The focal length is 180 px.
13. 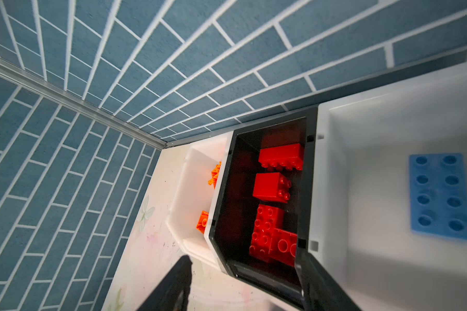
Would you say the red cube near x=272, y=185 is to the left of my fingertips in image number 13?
No.
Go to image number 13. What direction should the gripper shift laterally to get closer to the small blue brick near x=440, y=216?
right
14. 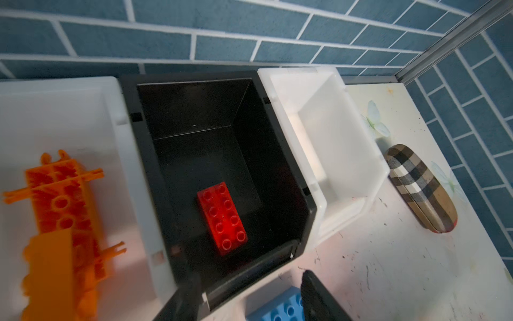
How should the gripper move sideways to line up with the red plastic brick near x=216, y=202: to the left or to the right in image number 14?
left
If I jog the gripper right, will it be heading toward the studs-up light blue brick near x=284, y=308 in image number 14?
Yes.
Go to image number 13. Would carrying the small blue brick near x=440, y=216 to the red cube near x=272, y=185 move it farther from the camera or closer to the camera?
farther
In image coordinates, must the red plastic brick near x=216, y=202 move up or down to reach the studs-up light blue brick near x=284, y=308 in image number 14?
down
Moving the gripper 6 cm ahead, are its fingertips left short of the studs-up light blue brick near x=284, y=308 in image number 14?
No.
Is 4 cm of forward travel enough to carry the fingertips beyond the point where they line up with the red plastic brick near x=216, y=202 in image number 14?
No.
